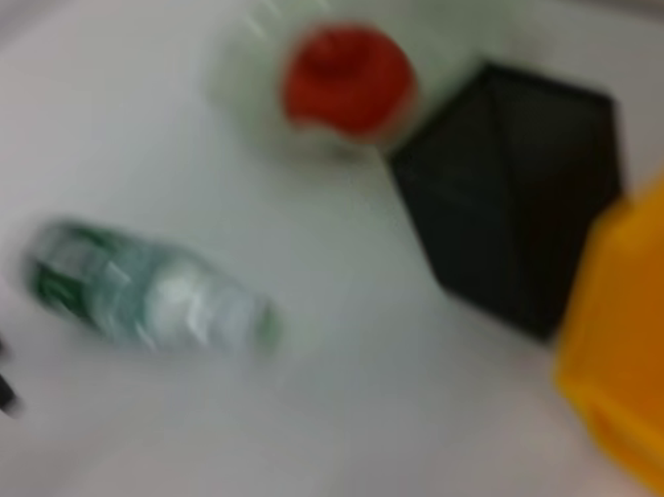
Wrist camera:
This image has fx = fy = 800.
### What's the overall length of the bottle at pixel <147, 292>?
About 0.147 metres.

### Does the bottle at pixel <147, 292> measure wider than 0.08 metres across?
No.

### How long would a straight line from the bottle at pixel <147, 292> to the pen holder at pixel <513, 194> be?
About 0.198 metres.

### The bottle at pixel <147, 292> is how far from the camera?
About 0.411 metres.

